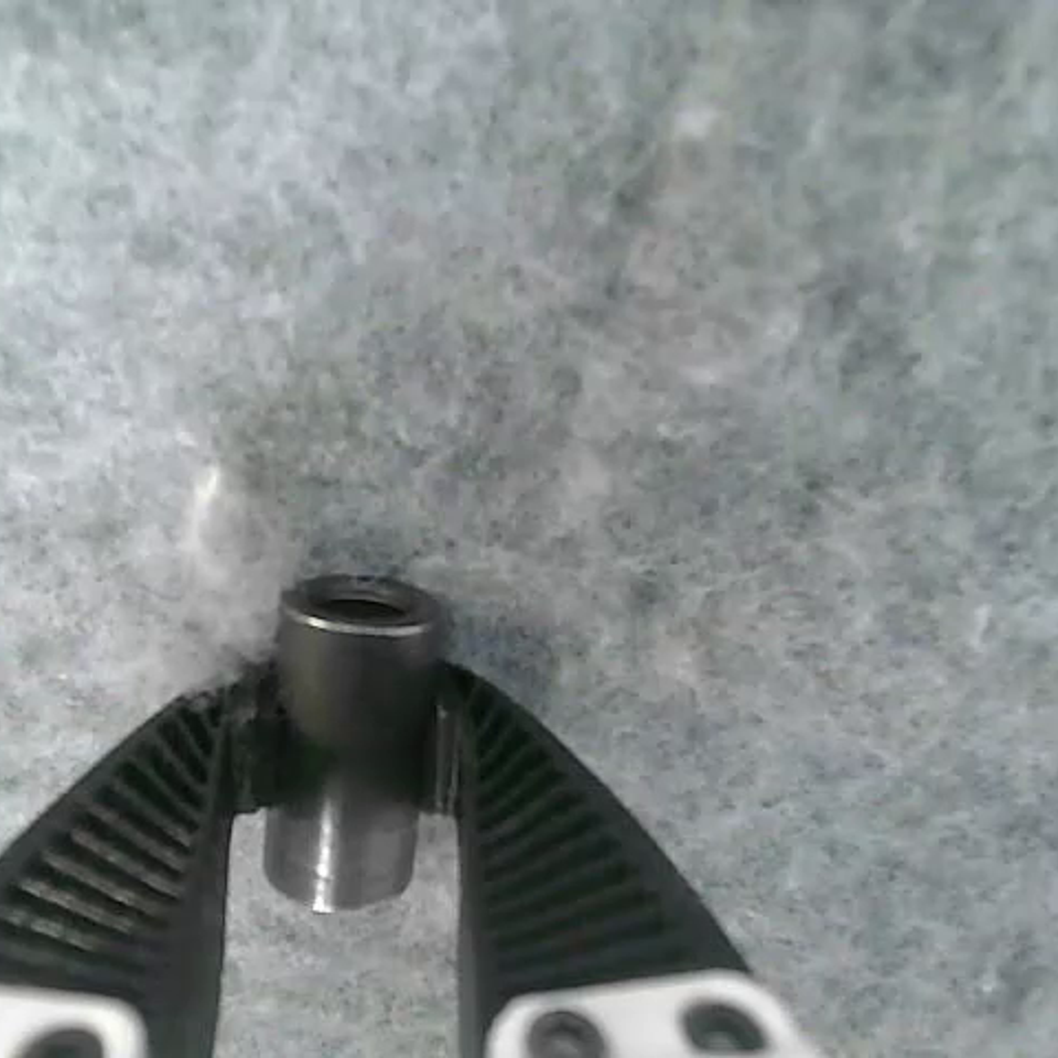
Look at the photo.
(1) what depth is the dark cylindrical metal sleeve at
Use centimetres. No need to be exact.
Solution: ~10 cm
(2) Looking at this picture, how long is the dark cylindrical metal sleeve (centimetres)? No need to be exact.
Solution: ~4 cm
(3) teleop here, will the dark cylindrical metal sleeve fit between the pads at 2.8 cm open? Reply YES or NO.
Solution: YES
